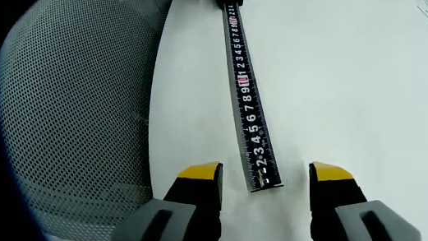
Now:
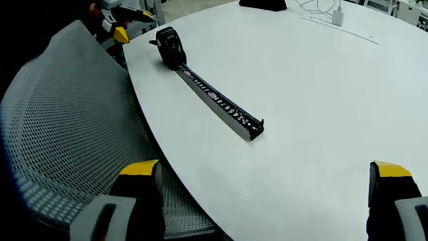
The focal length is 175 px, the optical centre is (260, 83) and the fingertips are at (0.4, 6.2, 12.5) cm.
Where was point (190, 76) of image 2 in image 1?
[234, 26]
